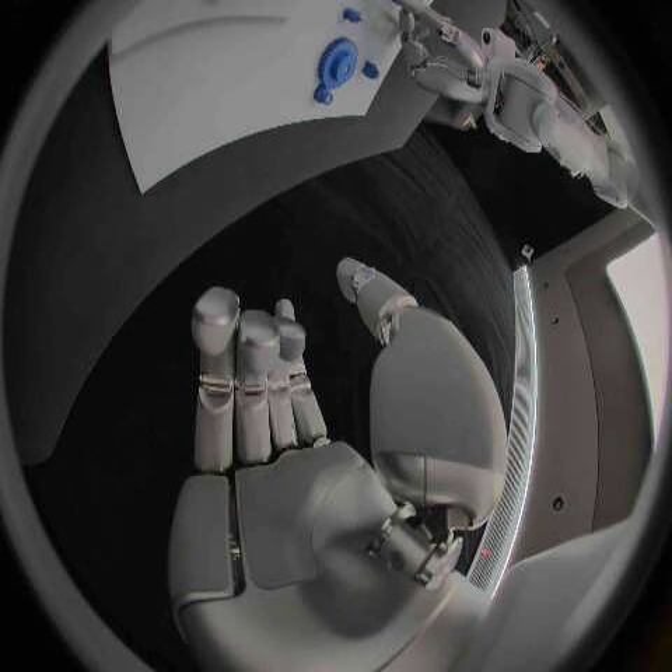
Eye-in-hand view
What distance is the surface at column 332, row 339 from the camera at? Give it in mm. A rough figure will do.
591 millimeters

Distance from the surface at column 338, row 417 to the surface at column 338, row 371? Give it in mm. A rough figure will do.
111 millimeters

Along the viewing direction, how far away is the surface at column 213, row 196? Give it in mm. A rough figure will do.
201 millimeters

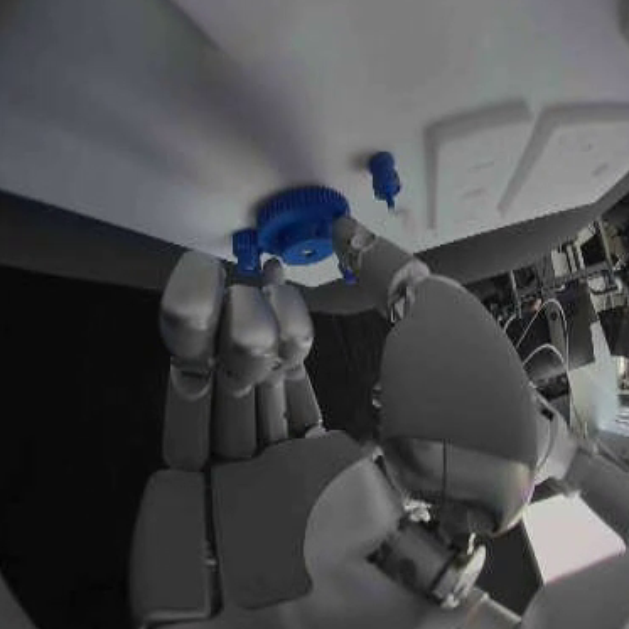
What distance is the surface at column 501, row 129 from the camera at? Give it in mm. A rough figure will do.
67 millimeters

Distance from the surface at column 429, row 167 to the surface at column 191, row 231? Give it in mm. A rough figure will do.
147 millimeters

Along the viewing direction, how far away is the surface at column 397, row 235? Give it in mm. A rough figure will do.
186 millimeters

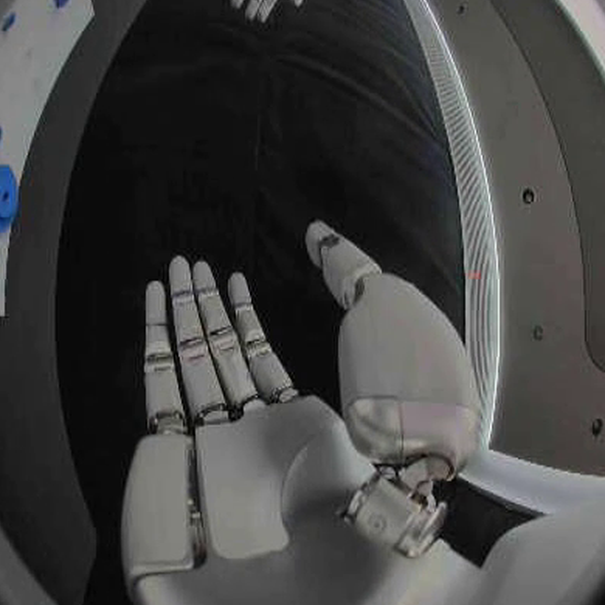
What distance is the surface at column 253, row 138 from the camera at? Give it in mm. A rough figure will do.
595 millimeters

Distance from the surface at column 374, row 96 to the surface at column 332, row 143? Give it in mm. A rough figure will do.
426 millimeters

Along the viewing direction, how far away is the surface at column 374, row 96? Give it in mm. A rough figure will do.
795 millimeters

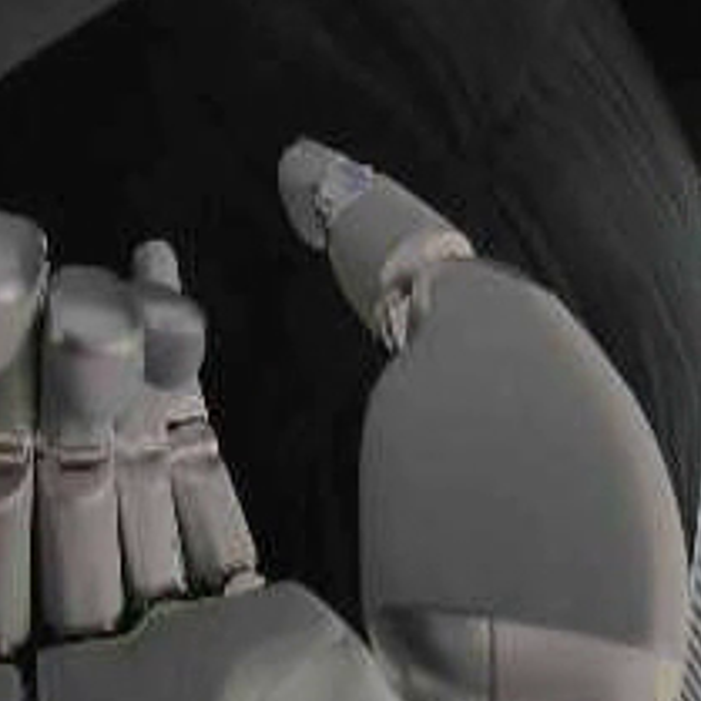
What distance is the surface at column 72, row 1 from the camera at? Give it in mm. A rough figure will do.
234 millimeters

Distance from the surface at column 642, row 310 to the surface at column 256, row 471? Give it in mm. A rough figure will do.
1376 millimeters

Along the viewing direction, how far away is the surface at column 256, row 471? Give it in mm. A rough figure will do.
523 millimeters

